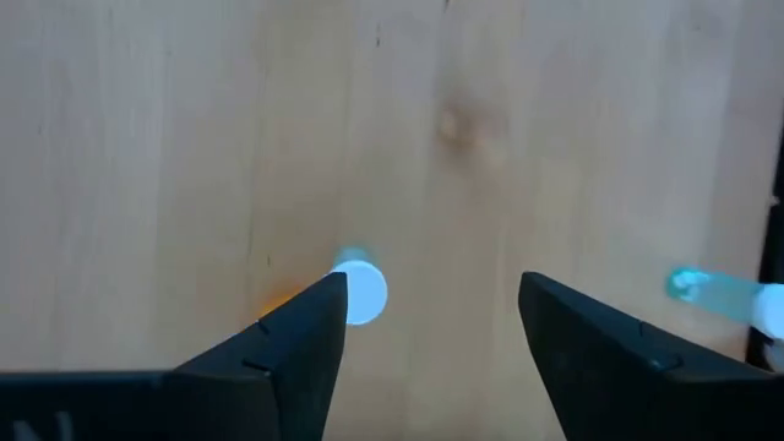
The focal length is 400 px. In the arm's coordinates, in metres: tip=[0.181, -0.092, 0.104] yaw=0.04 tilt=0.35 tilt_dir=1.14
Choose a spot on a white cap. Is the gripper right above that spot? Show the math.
White cap: pixel (365, 281)
Going straight down, the gripper lands at: (380, 250)
Offset right in the image ≈ -0.013 m
Offset up in the image ≈ -0.005 m
Image right, in the arm's axes = (cos(yaw), sin(yaw)) = (cos(0.04), sin(0.04)) = (0.999, 0.040)
Image up, in the arm's axes = (-sin(yaw), cos(yaw)) = (-0.040, 0.999)
Move = offset right × image right + offset up × image up = -0.013 × (0.999, 0.040) + (-0.005) × (-0.040, 0.999) = (-0.013, -0.006) m
Target = tip + move = (0.181, -0.092) + (-0.013, -0.006) = (0.168, -0.098) m
Length of the move = √((-0.013)² + (-0.006)²) = 0.014 m
Lined up (within 0.02 m)? 0.014 < 0.02, so yes
